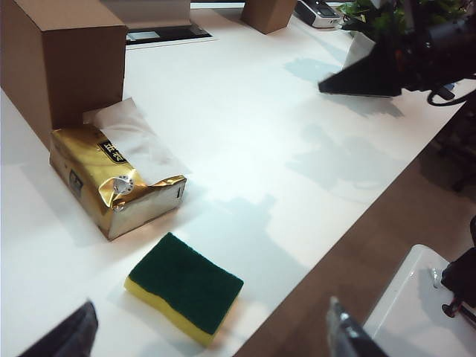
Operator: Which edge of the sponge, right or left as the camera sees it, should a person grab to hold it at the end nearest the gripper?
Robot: right
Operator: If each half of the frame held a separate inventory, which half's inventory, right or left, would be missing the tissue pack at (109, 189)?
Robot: right
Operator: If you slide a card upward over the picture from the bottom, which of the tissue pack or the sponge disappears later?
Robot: the tissue pack
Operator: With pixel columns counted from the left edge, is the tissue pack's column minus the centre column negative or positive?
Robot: negative
